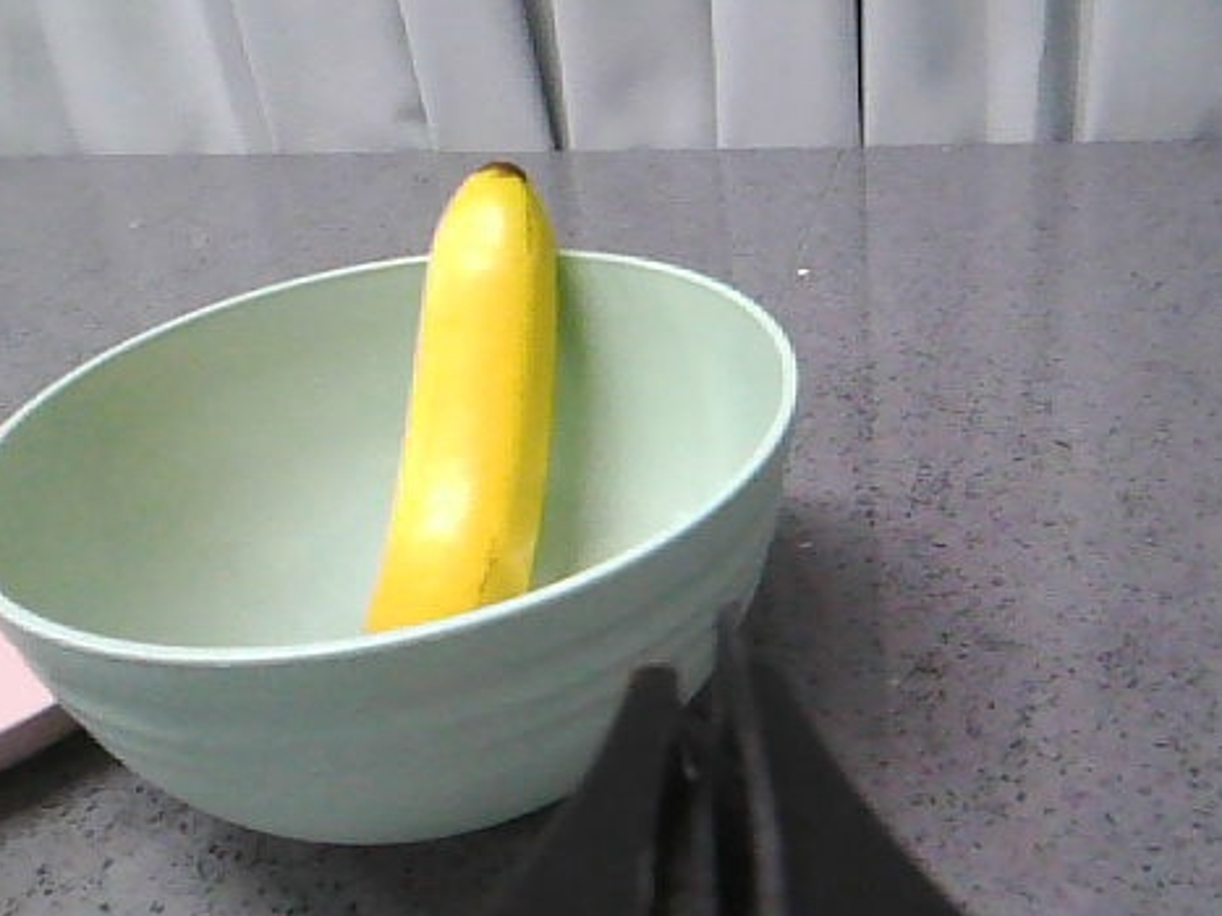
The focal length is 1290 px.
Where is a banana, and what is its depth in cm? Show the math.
Location: (474, 420)
Edges: (410, 392), (552, 416)
Apparent span = √((552 − 410)² + (416 − 392)²) = 144 px
Actual span ≈ 4.0 cm
Distance from the camera = focal length × actual span / apparent span = 1290 × 4.0 / 144 = 35.8 cm
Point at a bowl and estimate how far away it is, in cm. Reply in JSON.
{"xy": [354, 713], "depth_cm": 24.5}
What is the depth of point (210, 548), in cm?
37.4
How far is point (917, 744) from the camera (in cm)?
33.3
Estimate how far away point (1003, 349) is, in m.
0.529
